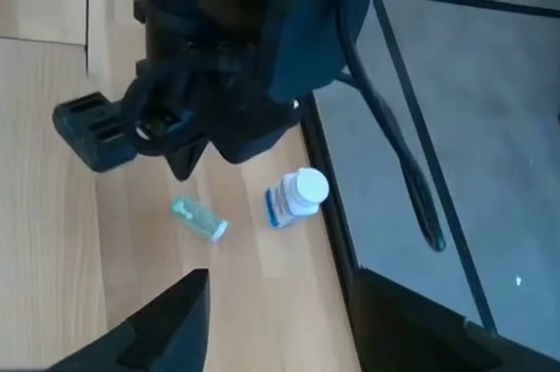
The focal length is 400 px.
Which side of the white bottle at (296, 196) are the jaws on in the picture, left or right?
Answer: left
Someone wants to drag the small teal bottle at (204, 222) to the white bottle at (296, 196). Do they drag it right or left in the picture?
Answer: right
